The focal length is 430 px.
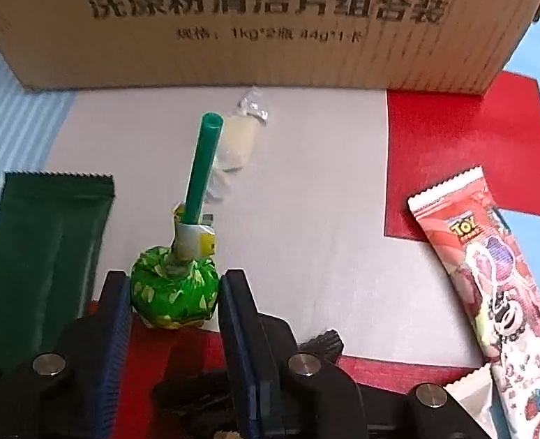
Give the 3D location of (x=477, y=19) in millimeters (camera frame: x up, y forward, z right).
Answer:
(73, 143, 86)

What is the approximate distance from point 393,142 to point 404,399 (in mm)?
125

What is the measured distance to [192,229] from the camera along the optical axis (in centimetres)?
9.9

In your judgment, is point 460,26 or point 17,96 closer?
point 460,26

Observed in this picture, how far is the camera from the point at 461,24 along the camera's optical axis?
0.146 metres

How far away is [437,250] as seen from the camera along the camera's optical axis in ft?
0.522

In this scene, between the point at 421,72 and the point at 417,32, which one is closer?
the point at 417,32

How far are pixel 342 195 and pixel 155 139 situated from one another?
8.2cm

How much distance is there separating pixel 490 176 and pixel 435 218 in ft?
0.138

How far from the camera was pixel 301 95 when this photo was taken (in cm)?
18.7

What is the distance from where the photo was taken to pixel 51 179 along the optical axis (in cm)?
15.7

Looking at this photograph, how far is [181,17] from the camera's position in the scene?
0.470ft

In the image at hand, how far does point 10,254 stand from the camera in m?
0.143

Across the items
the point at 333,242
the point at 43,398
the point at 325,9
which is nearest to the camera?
the point at 43,398

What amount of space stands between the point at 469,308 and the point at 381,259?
4.1 cm

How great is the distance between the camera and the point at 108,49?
0.157 m

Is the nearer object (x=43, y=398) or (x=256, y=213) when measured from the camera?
(x=43, y=398)

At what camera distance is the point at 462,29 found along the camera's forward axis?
14.9 centimetres

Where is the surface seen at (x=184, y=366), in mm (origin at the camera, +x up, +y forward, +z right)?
(-52, 142, -28)

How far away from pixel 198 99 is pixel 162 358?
11.1 centimetres

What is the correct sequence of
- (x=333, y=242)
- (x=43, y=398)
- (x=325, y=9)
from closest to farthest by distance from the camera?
(x=43, y=398)
(x=325, y=9)
(x=333, y=242)

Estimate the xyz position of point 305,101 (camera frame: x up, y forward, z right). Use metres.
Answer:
(0.052, 0.187, 0.017)

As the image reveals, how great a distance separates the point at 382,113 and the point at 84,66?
0.135 meters
